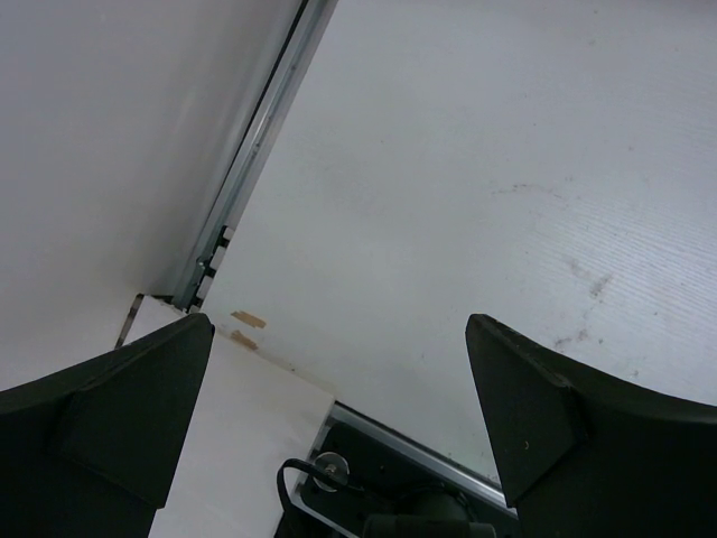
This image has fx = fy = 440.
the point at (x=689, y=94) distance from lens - 0.315 m
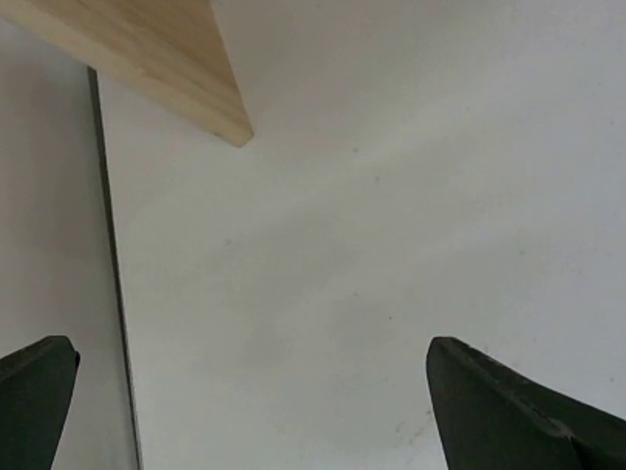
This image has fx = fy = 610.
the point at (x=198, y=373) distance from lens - 0.369 m
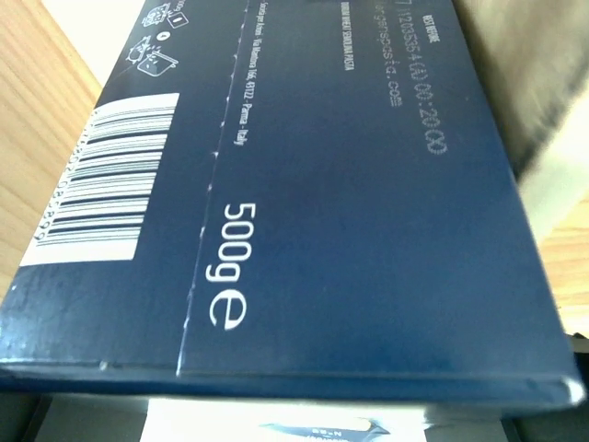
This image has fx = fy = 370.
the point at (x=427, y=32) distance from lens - 0.092 m
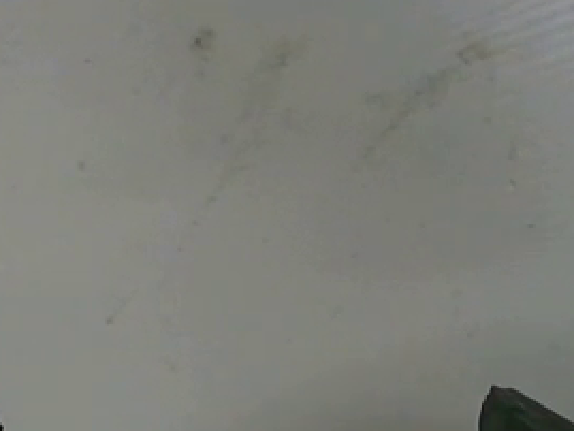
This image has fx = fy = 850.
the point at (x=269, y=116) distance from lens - 0.307 m
